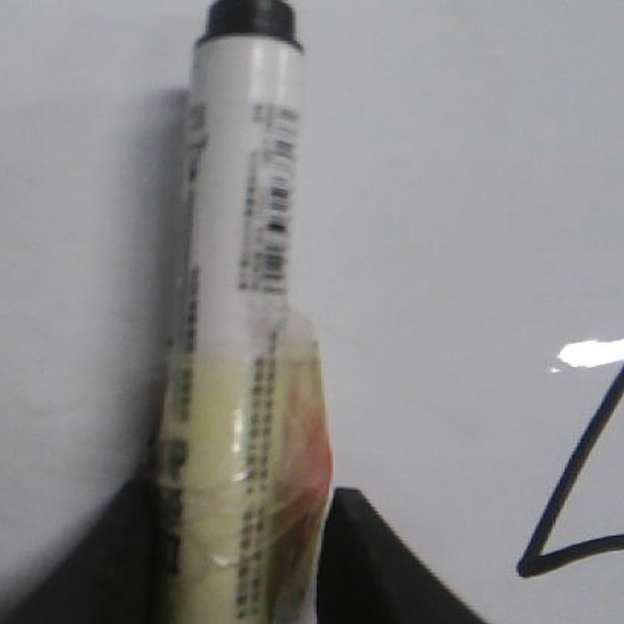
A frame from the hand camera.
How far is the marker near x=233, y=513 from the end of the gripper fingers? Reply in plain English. The marker near x=233, y=513 is located 2.3 cm from the end effector's fingertips.
